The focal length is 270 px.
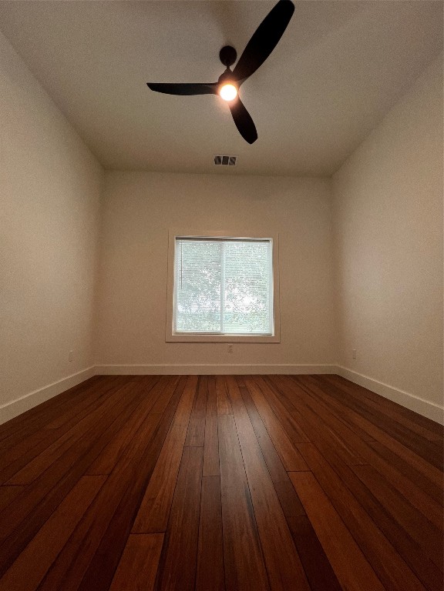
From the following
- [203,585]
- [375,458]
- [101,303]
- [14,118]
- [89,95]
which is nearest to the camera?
[203,585]

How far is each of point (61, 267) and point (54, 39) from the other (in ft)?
6.11

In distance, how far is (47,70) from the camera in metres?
2.28

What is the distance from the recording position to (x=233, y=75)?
6.31 feet

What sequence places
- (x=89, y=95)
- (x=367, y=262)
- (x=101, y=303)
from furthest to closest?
(x=101, y=303) → (x=367, y=262) → (x=89, y=95)

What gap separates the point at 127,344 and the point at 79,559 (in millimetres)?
2936

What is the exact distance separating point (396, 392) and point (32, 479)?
2.77 m

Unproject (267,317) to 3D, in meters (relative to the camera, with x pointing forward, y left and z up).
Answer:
(3.84, -0.66, -0.32)

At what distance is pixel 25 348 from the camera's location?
7.34ft

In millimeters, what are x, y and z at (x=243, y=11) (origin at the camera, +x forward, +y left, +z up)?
(1802, -143, 1922)

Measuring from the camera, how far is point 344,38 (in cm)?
198

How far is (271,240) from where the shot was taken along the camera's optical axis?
389 cm

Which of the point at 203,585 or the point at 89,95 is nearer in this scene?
the point at 203,585

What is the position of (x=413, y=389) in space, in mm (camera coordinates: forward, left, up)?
(2287, -1641, -809)

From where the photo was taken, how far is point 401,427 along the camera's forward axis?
6.22 feet

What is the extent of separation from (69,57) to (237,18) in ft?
4.52

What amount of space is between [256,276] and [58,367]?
2.67 m

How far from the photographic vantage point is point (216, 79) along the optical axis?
232cm

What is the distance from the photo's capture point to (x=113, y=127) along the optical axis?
2.96 m

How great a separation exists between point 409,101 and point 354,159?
0.95 meters

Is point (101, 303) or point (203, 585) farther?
point (101, 303)

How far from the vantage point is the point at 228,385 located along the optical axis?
3016 millimetres
